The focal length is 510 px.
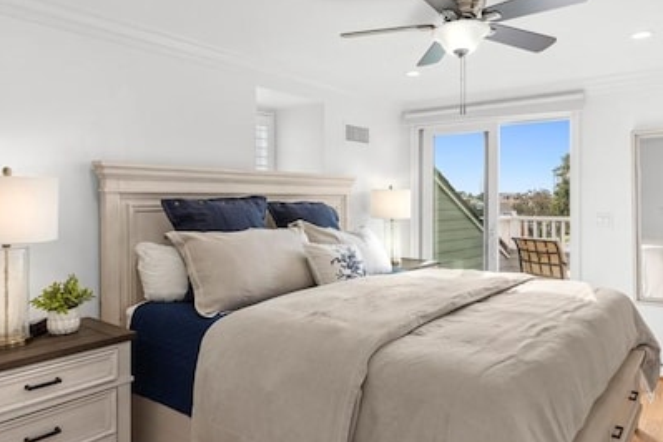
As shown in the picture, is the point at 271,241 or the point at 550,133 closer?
the point at 271,241

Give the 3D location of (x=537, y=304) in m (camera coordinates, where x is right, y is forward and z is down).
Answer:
(0.95, 2.30, 0.38)

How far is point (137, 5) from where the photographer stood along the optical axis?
105 inches

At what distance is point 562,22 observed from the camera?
2.82m

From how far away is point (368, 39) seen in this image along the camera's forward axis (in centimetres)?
319

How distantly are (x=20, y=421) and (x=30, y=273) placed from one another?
842 mm

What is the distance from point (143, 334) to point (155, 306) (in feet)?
0.48

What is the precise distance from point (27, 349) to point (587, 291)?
259 cm

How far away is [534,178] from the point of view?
4.89 metres

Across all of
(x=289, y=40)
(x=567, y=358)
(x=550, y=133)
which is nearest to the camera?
(x=567, y=358)

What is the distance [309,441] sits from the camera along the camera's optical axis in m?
1.70

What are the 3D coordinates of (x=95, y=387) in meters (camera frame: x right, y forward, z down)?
(-1.01, 2.27, 0.71)

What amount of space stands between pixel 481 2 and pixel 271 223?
1.99m

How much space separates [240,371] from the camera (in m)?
1.99

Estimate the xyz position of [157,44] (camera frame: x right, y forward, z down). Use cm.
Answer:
(-106, 312, -109)

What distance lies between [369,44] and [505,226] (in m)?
2.64

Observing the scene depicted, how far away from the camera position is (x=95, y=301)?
291cm

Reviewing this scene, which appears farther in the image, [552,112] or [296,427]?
[552,112]

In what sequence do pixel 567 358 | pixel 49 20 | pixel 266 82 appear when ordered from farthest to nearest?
pixel 266 82, pixel 49 20, pixel 567 358

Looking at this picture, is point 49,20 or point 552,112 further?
point 552,112

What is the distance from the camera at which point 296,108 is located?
14.7 ft

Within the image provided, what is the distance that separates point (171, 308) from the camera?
2561 mm

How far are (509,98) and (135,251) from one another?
340 cm
